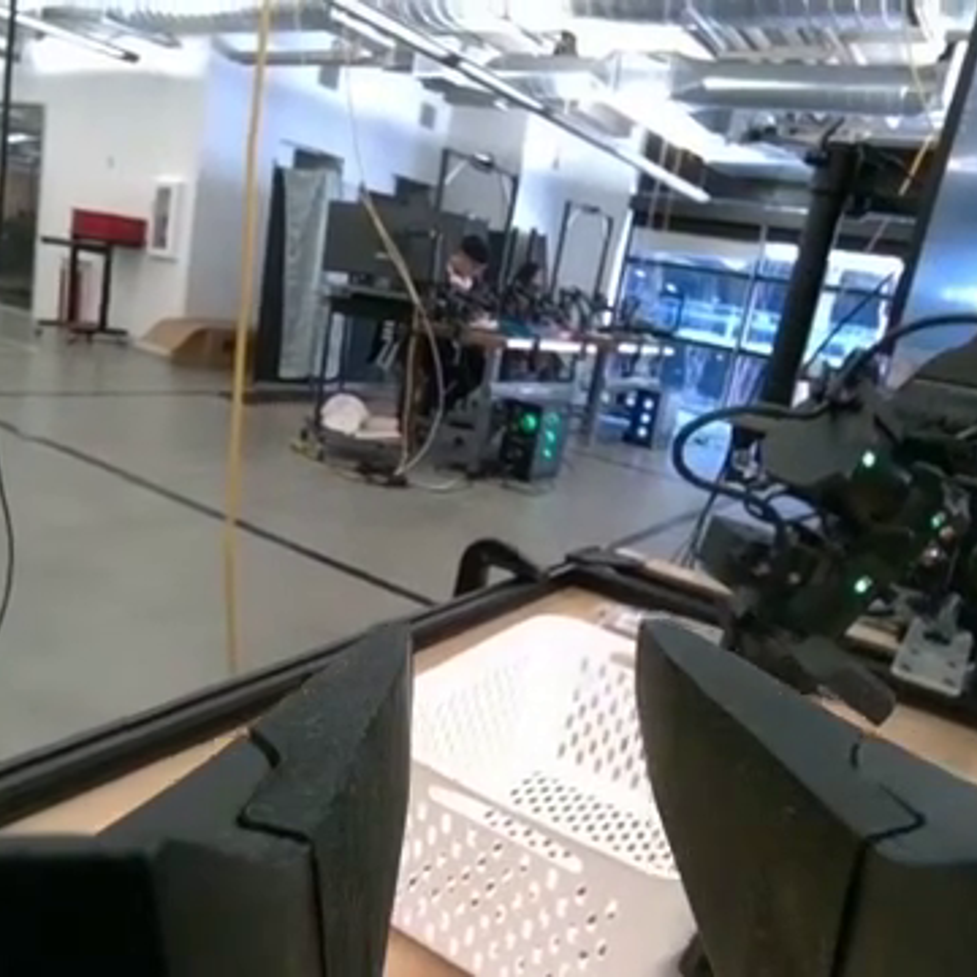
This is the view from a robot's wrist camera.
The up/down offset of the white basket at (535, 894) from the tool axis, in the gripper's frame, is 17.0 centimetres down.
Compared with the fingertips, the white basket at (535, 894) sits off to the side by 2.2 centimetres right.
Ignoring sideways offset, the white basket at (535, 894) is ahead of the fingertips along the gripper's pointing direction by 13.4 centimetres.
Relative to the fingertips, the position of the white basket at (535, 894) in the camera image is lower.
